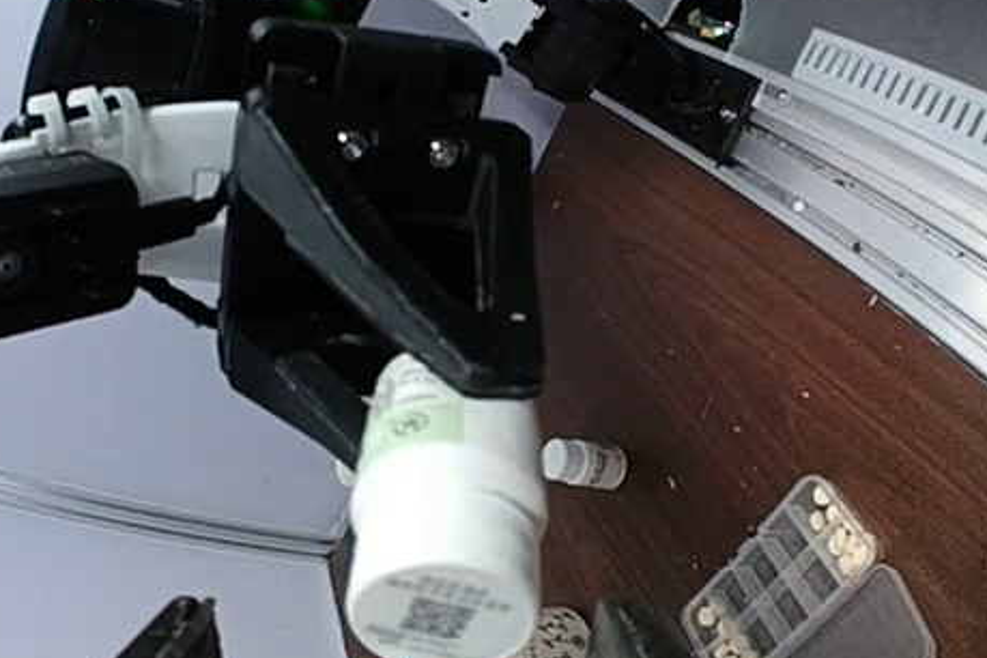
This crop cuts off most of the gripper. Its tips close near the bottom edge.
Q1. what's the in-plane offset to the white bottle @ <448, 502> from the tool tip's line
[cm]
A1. 1 cm to the right and 2 cm up in the tool frame.

